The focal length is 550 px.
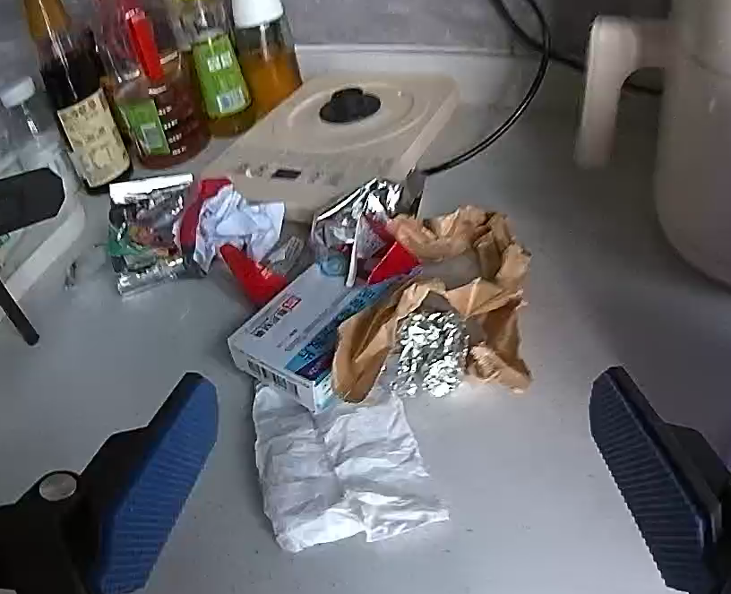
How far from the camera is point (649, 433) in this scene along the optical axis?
8.5 cm

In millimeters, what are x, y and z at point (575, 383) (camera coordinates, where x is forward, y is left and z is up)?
(272, -109, -47)

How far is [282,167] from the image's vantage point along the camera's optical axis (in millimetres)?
427

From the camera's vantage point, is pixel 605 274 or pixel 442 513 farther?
pixel 605 274

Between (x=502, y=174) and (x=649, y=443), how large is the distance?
357mm

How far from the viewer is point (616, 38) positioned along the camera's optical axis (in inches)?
11.36

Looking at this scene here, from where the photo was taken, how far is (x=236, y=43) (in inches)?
19.86

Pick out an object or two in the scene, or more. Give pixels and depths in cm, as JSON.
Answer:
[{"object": "crumpled white paper tissue", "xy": [339, 471], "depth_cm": 25.2}, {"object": "flat white-and-blue cardboard box", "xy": [304, 328], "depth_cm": 29.6}]

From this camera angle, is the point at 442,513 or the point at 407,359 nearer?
the point at 442,513

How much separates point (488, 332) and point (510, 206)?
148 mm

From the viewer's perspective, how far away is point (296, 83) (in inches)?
21.39

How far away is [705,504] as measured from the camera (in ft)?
0.217

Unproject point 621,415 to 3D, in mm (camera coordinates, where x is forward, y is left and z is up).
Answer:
(95, -48, -24)

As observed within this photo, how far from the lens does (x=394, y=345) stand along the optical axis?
0.266 meters

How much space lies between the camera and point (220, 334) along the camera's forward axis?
0.345 meters

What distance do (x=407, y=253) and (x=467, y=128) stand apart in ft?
0.726

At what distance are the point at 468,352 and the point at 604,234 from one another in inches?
5.80

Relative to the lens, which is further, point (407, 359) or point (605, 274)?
point (605, 274)
